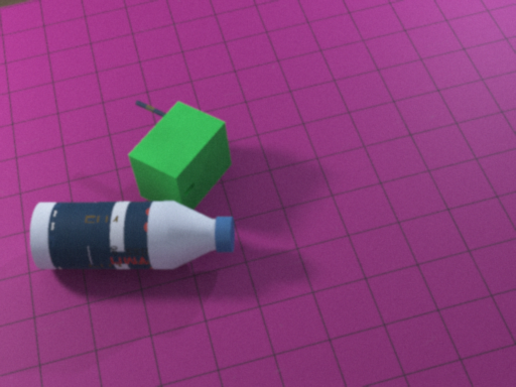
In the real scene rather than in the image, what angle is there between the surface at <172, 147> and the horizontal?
about 0°

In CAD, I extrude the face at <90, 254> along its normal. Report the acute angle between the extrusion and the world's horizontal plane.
about 21°

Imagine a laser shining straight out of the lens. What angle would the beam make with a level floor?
about 52°

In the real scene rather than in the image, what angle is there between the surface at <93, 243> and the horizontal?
about 48°

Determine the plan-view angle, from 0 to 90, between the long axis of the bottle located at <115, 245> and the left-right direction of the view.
about 3°

